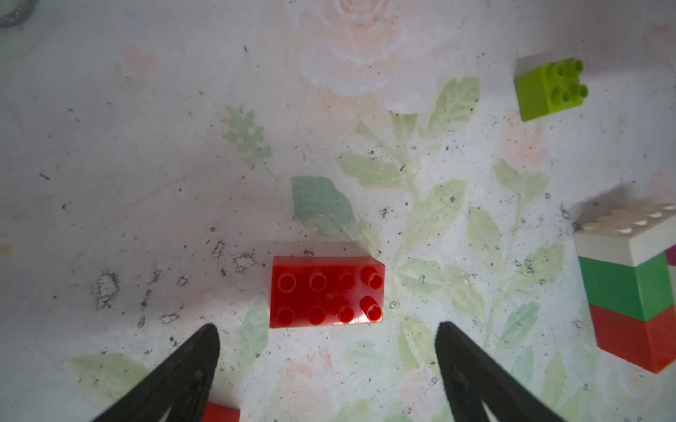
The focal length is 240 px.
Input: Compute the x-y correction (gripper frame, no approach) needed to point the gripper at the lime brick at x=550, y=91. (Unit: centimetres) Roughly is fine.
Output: Right 15cm, up 8cm.
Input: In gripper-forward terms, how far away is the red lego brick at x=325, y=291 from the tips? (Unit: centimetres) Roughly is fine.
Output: 3cm.
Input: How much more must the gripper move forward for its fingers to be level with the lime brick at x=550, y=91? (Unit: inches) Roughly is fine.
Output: 5in.
